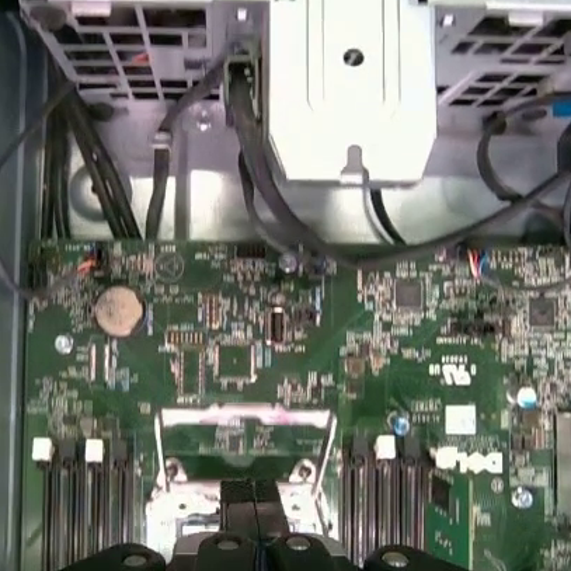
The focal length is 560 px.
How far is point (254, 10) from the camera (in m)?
0.17
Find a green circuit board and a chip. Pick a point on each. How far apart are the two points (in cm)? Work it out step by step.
Green circuit board: at (420, 352), depth ≈ 23.7 cm
Chip: at (407, 295), depth ≈ 23.8 cm
Gap across the image ≈ 2.5 cm
Depth gap = 23.8 − 23.7 = 0.1 cm
Distance = √(gap across the image² + depth gap²) = √(2.5² + 0.1²) = 2.5 cm
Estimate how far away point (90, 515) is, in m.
0.23
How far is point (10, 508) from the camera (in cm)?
22.5
